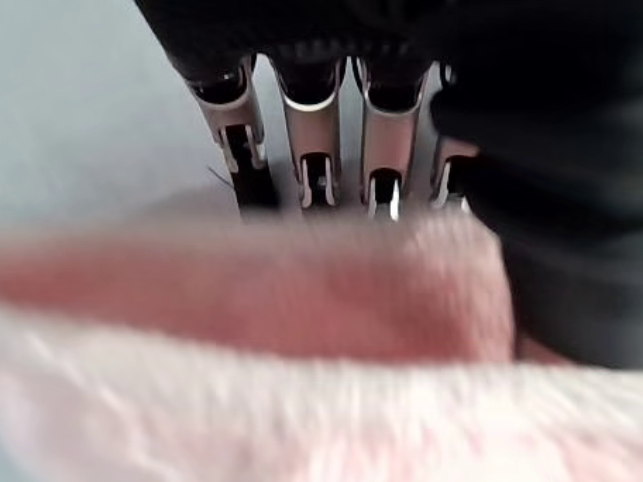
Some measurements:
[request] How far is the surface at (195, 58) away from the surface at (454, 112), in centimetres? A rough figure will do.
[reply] 7 cm
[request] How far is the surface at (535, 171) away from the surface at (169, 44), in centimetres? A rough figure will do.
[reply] 9 cm
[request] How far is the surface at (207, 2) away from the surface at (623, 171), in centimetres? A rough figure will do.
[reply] 8 cm
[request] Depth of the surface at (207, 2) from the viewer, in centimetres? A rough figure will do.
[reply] 9 cm
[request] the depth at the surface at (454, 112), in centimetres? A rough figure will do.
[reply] 7 cm
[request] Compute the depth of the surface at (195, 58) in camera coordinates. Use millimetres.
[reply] 109 mm
